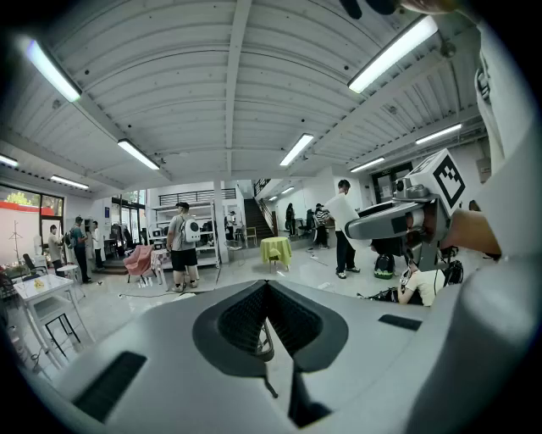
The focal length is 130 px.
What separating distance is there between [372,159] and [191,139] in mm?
4974

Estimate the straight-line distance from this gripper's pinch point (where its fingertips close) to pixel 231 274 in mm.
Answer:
3084

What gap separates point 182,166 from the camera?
3004 millimetres

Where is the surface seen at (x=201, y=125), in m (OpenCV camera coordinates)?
(-1.131, -1.573, 1.744)

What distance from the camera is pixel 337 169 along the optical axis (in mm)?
4037

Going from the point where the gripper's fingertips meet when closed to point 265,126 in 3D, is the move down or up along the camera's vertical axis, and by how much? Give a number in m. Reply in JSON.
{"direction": "up", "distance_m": 1.749}

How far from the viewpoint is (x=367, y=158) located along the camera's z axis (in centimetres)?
332.4

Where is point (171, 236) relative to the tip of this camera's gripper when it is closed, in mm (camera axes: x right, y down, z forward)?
(-1698, 270, 1790)

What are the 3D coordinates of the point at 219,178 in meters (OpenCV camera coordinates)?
(-1.560, -1.249, 3.837)

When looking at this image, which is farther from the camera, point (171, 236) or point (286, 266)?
point (286, 266)

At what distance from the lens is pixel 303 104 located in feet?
5.193

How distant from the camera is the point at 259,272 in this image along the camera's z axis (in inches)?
109.19

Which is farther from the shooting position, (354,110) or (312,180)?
(312,180)

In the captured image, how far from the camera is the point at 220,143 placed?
7.881ft

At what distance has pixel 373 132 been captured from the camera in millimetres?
2137

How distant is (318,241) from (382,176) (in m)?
4.202

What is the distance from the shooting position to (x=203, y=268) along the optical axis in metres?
3.187

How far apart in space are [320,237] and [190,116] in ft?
14.572

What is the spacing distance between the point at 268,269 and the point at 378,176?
6.004 meters

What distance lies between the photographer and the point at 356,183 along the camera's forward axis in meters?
4.293

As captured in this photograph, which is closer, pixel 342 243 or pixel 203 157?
pixel 342 243

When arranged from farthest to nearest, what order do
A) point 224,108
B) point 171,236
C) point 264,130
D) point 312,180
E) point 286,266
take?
1. point 312,180
2. point 286,266
3. point 264,130
4. point 171,236
5. point 224,108

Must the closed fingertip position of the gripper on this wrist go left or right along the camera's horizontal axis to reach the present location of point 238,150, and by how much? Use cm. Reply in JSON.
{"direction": "left", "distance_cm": 64.2}

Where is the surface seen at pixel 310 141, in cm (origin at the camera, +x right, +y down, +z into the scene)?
(99.4, -180.4, 270.9)

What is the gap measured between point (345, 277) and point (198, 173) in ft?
15.286

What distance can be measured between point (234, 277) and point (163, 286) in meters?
1.584

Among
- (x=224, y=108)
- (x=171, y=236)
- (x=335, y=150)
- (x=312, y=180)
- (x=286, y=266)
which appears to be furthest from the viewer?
(x=312, y=180)
